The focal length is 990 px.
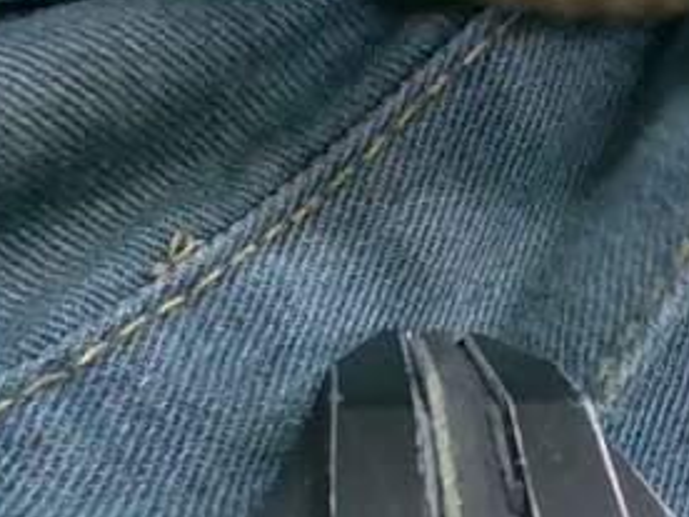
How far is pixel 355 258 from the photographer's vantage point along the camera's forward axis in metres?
0.103

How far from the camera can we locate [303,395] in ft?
0.311

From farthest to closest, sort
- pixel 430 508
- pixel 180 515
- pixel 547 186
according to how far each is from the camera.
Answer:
pixel 547 186, pixel 180 515, pixel 430 508

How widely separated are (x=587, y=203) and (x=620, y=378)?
2.2 centimetres

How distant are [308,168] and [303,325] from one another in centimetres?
1.8

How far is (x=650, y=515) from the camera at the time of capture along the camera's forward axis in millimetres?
64

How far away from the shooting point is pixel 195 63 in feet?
0.339

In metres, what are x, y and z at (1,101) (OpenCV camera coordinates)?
(-0.031, -0.014, 0.092)

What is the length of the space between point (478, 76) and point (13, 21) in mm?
49

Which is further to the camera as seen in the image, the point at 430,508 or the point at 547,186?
the point at 547,186

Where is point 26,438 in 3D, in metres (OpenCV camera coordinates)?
(-0.028, 0.016, 0.086)

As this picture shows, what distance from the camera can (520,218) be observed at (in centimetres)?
11.0

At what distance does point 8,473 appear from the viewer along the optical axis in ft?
0.277

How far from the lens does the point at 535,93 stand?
0.374 ft

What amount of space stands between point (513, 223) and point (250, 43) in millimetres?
34

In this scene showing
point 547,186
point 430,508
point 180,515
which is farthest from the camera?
point 547,186

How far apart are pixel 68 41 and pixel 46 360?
3.1cm

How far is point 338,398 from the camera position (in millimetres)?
74

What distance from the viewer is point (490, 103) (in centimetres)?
11.3

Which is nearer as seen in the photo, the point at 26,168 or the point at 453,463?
the point at 453,463

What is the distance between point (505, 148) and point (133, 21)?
42mm

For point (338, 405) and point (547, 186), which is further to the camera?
point (547, 186)

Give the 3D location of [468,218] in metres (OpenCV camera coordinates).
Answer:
(0.013, -0.004, 0.108)
